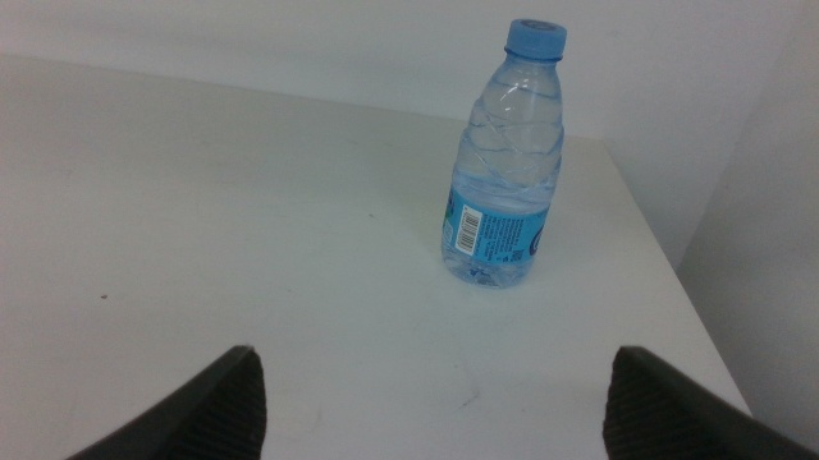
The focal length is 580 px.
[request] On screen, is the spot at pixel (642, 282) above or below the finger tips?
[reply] above
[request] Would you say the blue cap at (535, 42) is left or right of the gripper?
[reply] right
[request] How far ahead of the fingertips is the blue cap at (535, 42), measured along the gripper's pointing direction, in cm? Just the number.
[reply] 22.1
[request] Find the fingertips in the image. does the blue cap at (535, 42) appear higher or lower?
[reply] higher
